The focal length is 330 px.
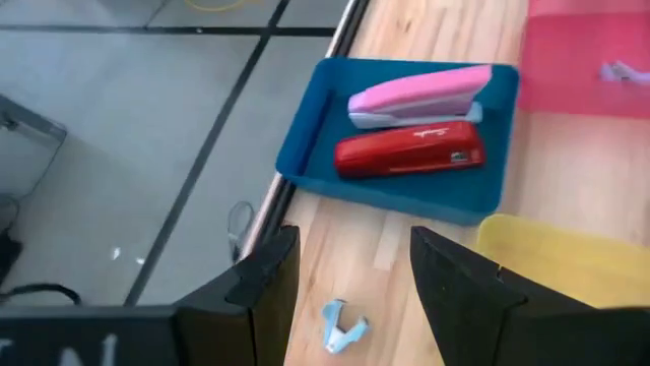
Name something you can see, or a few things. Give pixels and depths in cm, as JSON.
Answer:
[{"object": "remover", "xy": [334, 339], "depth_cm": 35.2}, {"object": "red stapler", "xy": [412, 150], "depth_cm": 37.7}]

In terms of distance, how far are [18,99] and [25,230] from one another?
1206 millimetres

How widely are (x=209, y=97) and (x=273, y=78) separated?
40.6cm

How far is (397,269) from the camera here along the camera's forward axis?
37.8cm

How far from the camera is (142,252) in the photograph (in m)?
1.582

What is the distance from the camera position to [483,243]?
315mm

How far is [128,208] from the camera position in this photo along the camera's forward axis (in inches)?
68.10

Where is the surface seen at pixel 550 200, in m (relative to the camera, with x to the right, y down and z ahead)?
(0.246, 0.016, 0.360)

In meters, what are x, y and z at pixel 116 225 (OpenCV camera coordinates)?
(-1.106, 0.204, 1.706)

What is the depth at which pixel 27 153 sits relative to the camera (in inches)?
82.85

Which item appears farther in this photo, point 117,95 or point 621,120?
point 117,95

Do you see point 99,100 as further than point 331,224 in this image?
Yes

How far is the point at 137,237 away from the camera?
1632 mm

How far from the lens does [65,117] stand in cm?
222.0

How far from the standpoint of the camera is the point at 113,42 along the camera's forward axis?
246.3 cm

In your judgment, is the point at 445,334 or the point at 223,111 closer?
the point at 445,334

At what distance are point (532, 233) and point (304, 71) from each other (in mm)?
1630

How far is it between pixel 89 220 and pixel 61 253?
21.8 cm
